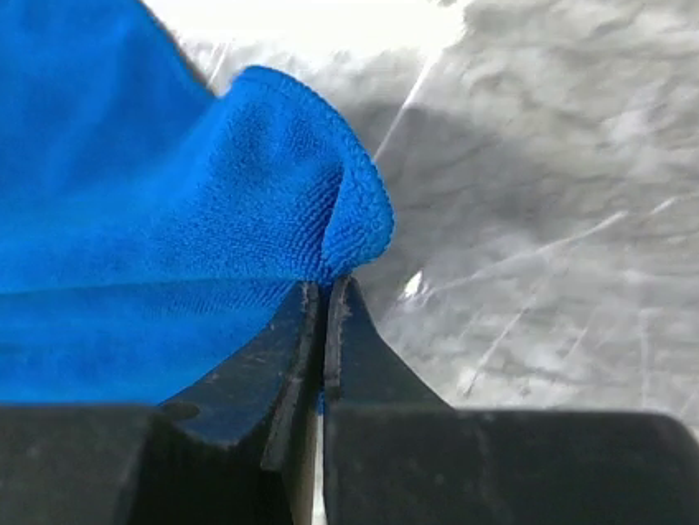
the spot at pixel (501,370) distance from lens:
24.3 cm
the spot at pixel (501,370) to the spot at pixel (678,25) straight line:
13.2 cm
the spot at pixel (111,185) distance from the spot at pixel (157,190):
3.0 cm
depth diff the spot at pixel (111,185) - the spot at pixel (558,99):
3.8 cm
